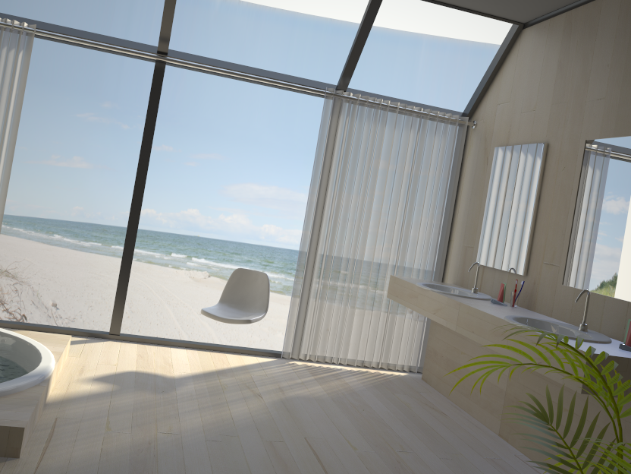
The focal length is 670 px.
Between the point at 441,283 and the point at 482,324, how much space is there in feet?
4.70

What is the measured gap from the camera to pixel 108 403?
11.7 ft

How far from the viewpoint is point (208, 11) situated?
1483 centimetres

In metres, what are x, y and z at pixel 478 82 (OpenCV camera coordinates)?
(3.71, -3.52, 15.12)

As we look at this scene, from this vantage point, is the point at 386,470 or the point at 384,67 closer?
the point at 386,470

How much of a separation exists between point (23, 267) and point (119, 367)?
35.9ft

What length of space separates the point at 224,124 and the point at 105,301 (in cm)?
470

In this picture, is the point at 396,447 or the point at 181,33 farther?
the point at 181,33

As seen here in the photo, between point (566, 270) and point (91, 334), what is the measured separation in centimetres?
326

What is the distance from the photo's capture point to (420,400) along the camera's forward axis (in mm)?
4685

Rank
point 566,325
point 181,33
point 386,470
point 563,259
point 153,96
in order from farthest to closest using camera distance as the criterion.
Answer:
point 181,33, point 153,96, point 563,259, point 566,325, point 386,470

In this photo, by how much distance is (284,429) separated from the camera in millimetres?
3629

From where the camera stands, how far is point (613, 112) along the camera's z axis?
373cm

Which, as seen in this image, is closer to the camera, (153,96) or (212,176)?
(153,96)

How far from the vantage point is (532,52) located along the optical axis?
465 cm

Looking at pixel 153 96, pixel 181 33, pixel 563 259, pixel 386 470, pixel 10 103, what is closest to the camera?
pixel 386 470

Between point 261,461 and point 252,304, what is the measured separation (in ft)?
5.75

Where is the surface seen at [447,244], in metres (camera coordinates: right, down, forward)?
(1.05, 0.06, 5.35)

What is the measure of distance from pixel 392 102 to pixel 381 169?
20.6 inches

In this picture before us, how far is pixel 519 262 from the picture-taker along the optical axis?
4409mm

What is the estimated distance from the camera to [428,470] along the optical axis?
339 cm

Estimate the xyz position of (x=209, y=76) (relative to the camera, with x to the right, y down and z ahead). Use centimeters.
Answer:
(-238, -361, 1496)

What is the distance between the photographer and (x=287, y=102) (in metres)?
15.2
